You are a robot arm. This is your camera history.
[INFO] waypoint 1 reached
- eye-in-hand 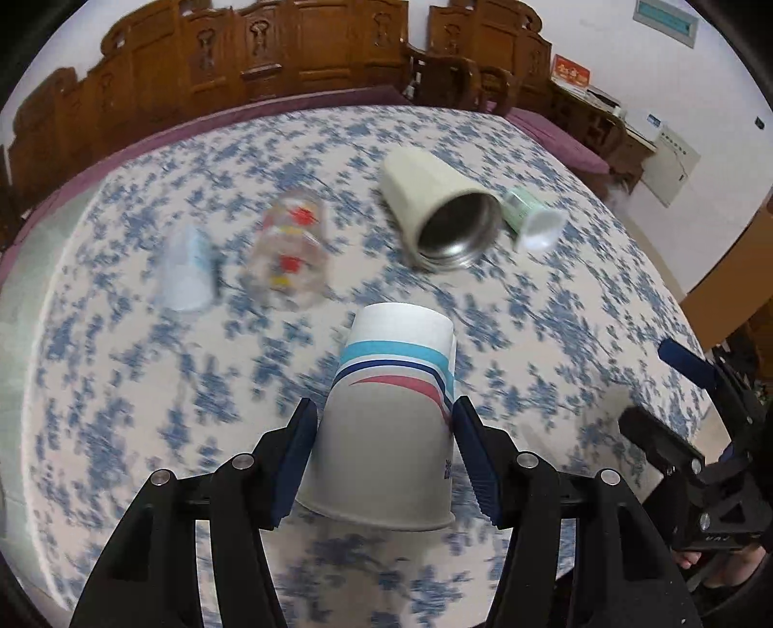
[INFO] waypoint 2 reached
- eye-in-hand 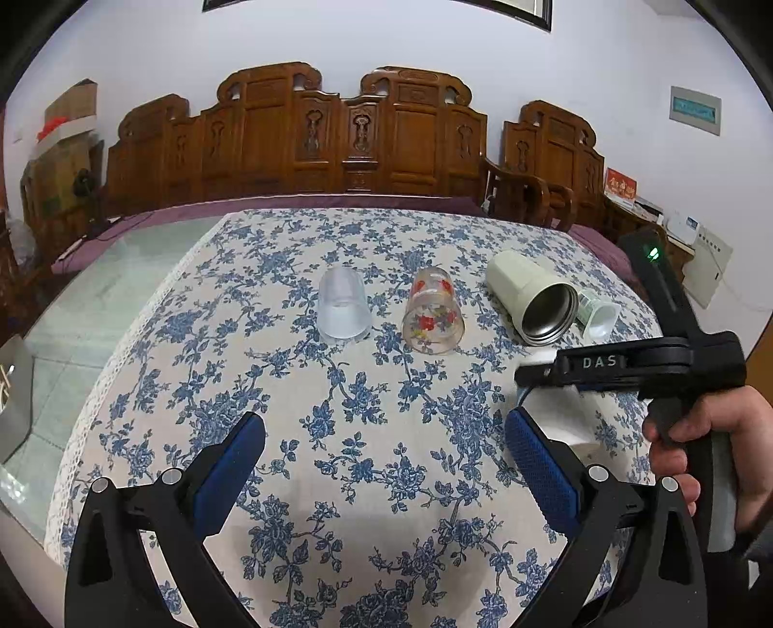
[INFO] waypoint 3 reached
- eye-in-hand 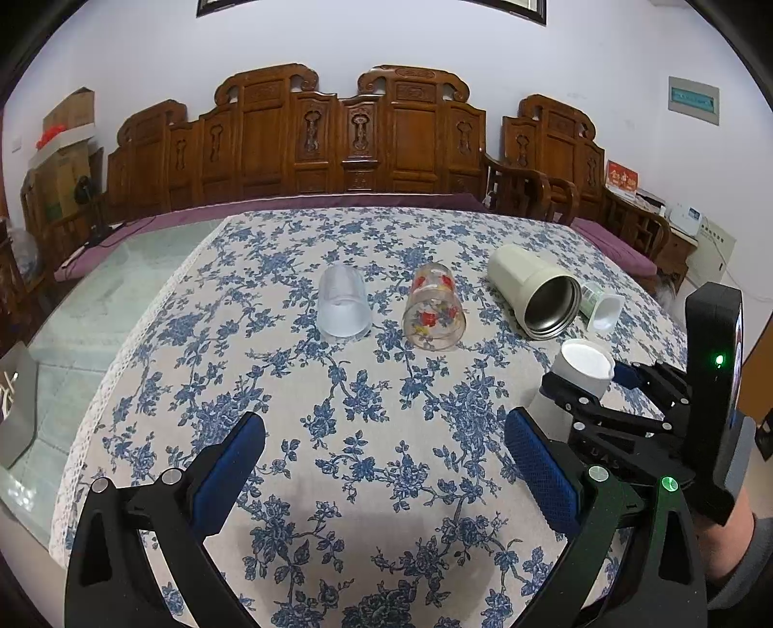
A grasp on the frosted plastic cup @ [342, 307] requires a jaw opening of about 5.4 cm.
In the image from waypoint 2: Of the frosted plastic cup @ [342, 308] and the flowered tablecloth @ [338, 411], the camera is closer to the flowered tablecloth.
